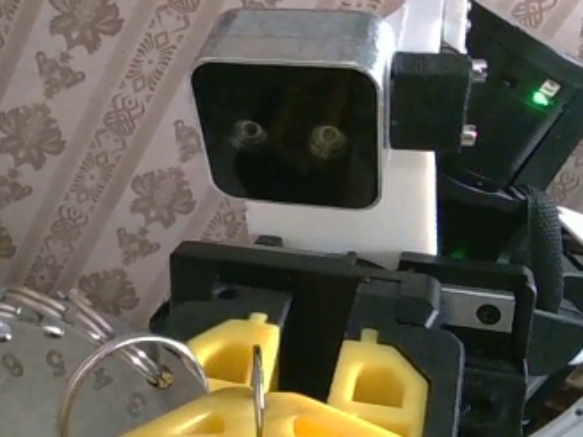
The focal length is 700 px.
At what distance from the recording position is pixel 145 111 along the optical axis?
648 mm

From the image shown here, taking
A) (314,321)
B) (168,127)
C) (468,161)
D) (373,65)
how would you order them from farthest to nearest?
1. (168,127)
2. (468,161)
3. (314,321)
4. (373,65)

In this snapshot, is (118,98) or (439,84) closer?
(439,84)

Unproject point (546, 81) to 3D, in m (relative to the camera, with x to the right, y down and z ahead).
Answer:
(0.082, -0.045, 0.227)

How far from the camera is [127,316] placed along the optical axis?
76.7 cm

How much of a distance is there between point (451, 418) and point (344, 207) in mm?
53

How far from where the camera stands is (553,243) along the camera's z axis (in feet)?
0.84

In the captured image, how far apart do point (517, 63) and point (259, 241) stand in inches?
4.04

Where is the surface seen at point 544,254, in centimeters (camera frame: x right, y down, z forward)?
(8.9, 1.2, 25.3)

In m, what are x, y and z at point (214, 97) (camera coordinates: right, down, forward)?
(-0.017, -0.027, 0.153)

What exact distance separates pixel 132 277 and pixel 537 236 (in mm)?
553

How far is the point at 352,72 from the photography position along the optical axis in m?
0.14

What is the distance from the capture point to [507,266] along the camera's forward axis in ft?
0.61

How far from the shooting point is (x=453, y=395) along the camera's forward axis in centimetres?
14.6

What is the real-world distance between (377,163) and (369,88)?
0.80 inches

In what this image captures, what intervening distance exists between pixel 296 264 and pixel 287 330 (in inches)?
0.70

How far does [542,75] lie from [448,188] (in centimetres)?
4.7

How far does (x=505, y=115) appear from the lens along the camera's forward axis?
9.12 inches

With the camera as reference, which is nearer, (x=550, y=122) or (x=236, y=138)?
(x=236, y=138)

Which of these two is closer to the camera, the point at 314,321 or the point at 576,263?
the point at 314,321

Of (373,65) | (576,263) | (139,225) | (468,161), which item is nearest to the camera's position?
(373,65)

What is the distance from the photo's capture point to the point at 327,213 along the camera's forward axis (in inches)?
7.26

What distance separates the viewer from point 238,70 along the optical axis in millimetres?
147
